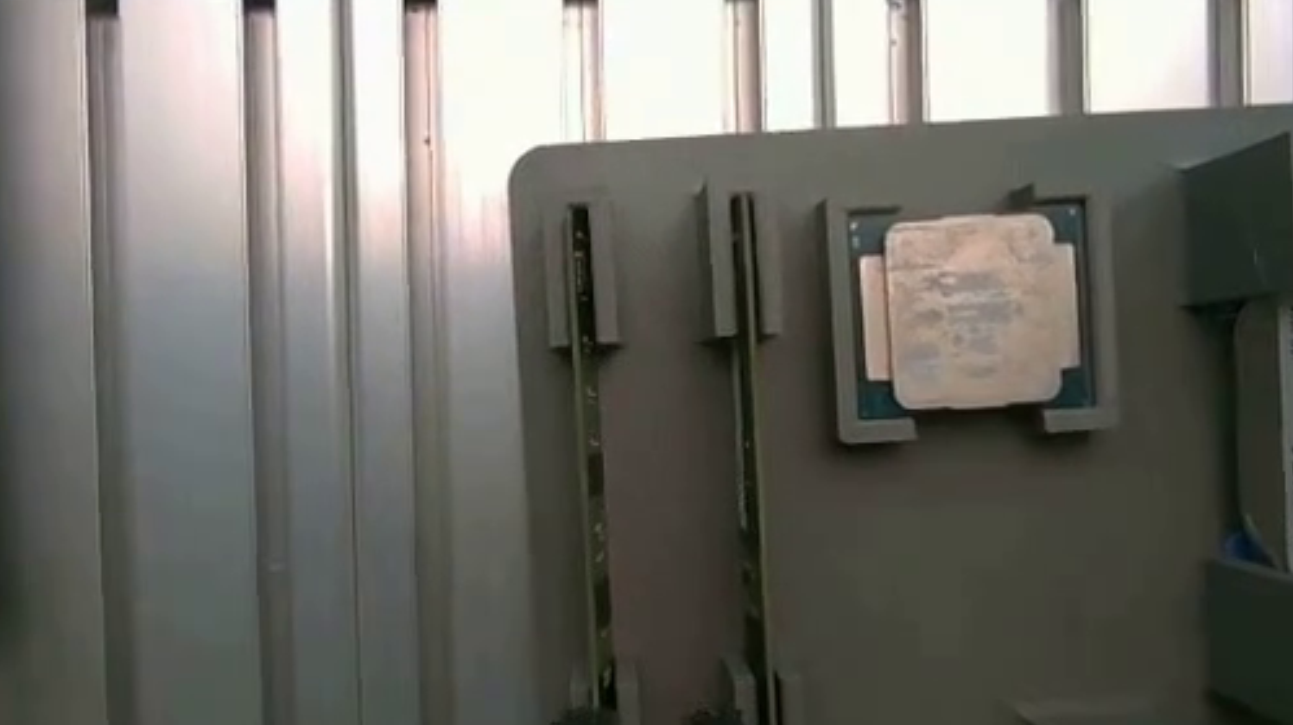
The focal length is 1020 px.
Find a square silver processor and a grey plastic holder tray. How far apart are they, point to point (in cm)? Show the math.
Square silver processor: at (983, 286), depth ≈ 23.0 cm
Grey plastic holder tray: at (970, 570), depth ≈ 24.5 cm
Gap in the image plane ≈ 6.7 cm
Depth gap = 24.5 − 23.0 = 1.5 cm
Distance = √(gap in the image plane² + depth gap²) = √(6.7² + 1.5²) = 6.9 cm
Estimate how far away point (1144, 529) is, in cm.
24.4
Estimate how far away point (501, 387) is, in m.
0.252
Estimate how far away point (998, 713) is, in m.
0.245
